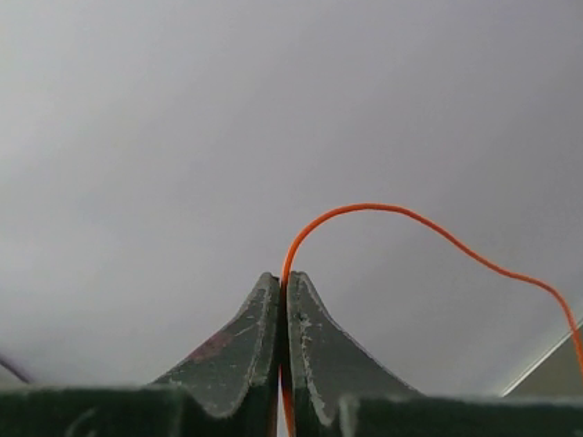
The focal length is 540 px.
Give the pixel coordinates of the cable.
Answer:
(438, 228)

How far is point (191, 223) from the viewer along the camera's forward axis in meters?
0.778

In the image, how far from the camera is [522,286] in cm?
85.8

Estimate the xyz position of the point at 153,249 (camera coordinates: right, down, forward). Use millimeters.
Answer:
(-200, 45, 787)

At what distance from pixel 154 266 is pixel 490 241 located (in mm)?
507

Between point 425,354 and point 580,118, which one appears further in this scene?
point 425,354

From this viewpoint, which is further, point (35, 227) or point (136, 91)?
point (35, 227)

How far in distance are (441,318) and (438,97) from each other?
352 millimetres

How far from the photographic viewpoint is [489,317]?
0.872m

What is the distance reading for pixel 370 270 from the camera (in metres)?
0.826

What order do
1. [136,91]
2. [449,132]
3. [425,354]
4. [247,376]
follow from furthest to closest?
1. [425,354]
2. [449,132]
3. [136,91]
4. [247,376]

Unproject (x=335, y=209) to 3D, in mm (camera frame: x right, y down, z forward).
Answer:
(65, -13, 789)

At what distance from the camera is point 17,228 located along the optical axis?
2.497 feet

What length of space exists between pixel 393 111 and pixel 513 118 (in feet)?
0.572

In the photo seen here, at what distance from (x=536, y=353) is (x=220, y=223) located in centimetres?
52.8

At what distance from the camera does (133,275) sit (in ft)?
2.621

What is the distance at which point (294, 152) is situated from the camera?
29.69 inches

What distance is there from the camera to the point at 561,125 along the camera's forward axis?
2.530ft
